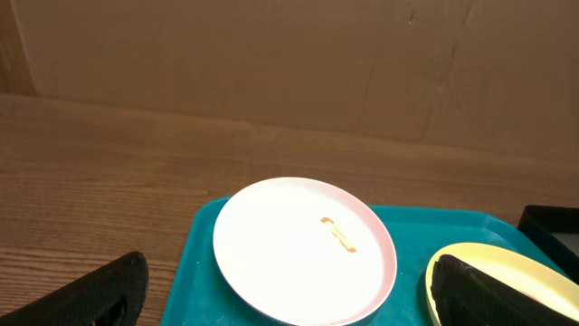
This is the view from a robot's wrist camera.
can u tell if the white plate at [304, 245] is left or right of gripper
Right

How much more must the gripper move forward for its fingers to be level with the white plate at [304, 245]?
0.178 m

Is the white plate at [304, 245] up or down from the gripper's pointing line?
Down

